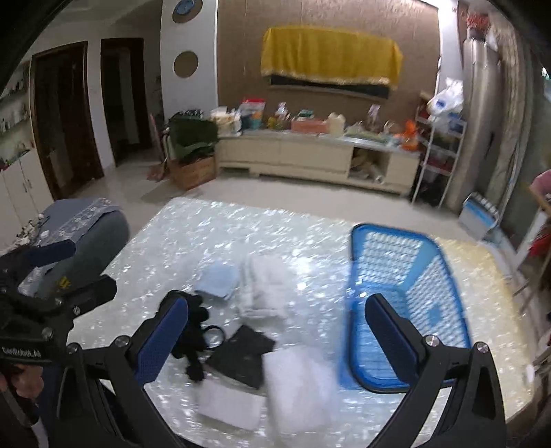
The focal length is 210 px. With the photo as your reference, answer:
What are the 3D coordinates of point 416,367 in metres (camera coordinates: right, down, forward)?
(0.050, 0.047, 0.051)

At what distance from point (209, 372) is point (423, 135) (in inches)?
76.88

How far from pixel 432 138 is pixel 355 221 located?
3.121 ft

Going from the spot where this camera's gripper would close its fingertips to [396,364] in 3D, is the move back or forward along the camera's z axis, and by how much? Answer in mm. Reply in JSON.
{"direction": "back", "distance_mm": 65}

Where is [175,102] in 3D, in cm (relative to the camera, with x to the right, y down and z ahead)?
(-110.1, -143.4, 178.2)

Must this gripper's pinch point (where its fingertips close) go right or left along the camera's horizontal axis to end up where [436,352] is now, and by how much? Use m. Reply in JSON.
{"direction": "right", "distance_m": 0.057}

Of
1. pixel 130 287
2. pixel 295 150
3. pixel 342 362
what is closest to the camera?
pixel 342 362

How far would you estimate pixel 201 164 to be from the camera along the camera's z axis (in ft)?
5.314

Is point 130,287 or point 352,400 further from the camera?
point 130,287

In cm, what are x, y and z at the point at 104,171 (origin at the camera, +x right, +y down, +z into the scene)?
(-244.9, -90.2, 216.3)

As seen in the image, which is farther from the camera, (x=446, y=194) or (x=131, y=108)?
(x=131, y=108)

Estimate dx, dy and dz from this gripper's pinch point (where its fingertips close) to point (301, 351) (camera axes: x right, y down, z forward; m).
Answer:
(0.038, 0.143, 0.159)

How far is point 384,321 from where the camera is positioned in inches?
3.17

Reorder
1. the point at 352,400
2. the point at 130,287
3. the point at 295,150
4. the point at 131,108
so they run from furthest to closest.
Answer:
the point at 131,108
the point at 295,150
the point at 130,287
the point at 352,400

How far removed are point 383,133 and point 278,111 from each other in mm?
866

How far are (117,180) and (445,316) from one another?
291.3 cm

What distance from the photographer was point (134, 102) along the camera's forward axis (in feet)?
8.276

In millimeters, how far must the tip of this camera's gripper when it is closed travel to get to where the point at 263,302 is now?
242

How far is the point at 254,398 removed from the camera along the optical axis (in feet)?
0.756

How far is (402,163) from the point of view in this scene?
55.82 inches

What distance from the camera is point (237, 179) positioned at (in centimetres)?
176.5

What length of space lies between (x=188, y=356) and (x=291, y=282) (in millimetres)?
234

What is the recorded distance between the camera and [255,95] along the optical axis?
1648 millimetres

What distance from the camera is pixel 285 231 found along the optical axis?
524 millimetres

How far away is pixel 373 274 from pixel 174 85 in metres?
2.476

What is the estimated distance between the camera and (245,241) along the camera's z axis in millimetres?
492

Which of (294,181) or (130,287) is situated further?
(294,181)
